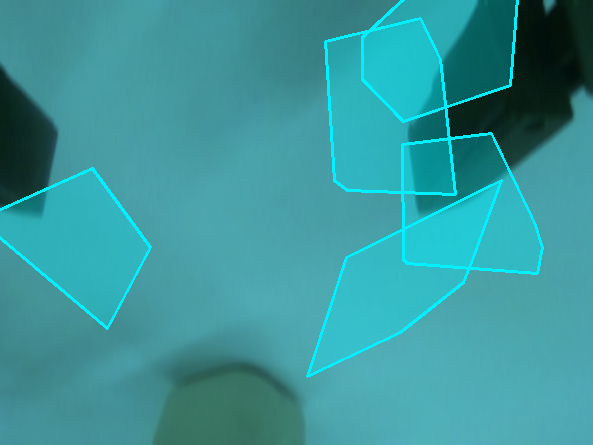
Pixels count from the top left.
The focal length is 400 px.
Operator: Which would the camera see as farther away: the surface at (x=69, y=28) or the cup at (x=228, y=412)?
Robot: the cup at (x=228, y=412)
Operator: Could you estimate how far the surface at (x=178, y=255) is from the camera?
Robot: 7.9 inches
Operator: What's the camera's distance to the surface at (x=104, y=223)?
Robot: 7.4 inches
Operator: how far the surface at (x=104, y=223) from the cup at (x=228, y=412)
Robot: 5.1 inches
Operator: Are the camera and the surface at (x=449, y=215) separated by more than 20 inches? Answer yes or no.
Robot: no
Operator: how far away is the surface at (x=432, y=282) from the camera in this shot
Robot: 8.0 inches
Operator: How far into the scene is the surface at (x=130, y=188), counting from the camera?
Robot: 6.8 inches
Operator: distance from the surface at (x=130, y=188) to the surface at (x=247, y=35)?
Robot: 3.3 inches
